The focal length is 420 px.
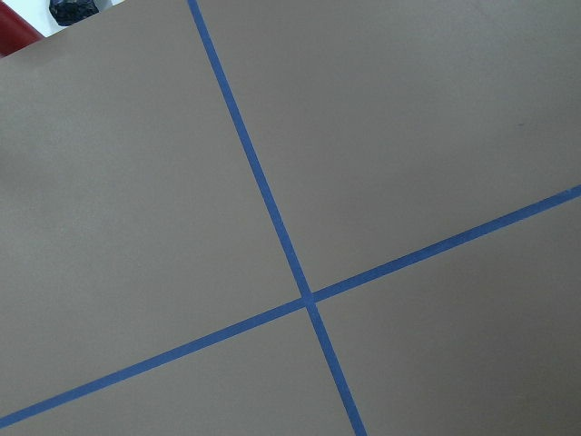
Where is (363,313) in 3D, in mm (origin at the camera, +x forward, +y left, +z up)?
(404, -69, -89)

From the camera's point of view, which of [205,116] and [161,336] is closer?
[161,336]

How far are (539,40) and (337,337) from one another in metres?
0.36

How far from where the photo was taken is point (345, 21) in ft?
1.49

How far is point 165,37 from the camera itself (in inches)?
18.96

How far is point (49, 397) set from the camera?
0.43 m

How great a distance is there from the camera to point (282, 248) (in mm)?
425

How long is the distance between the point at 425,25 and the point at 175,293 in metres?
0.38

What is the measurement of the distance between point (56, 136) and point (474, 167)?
1.483 ft

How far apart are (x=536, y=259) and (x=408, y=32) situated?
0.26 metres

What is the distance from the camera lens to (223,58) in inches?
18.40

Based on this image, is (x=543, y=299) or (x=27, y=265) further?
(x=27, y=265)

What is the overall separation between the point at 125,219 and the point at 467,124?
365 millimetres

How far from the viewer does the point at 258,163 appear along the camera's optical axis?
0.44 meters

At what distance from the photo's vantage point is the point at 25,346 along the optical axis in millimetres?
443

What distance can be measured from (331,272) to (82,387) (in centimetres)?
28.0

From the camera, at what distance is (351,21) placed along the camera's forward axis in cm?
45.4

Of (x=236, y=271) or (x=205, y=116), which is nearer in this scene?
(x=236, y=271)

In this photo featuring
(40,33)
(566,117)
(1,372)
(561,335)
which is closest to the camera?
(561,335)

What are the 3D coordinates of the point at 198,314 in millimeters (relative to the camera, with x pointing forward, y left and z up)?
(425, 93, -95)

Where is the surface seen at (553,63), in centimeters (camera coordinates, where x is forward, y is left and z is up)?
(41.8, -26.1, 15.7)

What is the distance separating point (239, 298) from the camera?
1.385 feet

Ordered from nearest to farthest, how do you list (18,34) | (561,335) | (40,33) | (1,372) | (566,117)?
(561,335)
(566,117)
(1,372)
(18,34)
(40,33)
